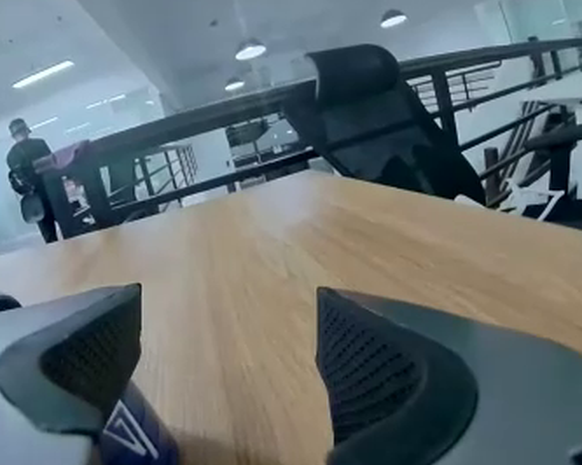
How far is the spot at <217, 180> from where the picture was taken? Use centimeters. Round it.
From where the picture was taken, the spot at <217, 180> is about 80 centimeters away.
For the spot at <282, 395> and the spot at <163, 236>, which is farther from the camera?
Between the spot at <282, 395> and the spot at <163, 236>, the one lying at greater depth is the spot at <163, 236>.
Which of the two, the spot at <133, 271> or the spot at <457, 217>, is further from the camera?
Of the spot at <133, 271> and the spot at <457, 217>, the one with the larger depth is the spot at <133, 271>.
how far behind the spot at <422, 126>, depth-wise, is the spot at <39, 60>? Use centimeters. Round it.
The camera's distance to the spot at <39, 60> is greater than its distance to the spot at <422, 126> by 165 centimeters.
